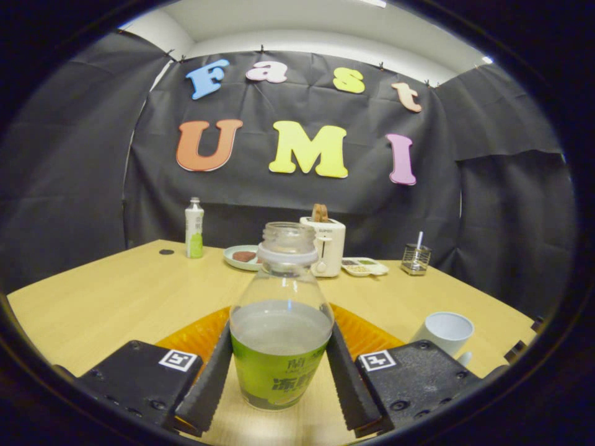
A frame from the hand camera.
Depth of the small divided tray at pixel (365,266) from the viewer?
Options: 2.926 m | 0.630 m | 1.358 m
0.630 m
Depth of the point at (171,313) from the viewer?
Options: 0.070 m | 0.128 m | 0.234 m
0.234 m
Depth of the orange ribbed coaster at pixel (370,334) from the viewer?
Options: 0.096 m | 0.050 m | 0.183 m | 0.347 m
0.096 m
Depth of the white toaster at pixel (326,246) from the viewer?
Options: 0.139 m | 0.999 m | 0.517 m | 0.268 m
0.517 m
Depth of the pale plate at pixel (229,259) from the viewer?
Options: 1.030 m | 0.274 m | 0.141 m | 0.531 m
0.531 m
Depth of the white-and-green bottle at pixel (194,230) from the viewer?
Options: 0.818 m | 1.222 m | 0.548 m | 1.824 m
0.548 m
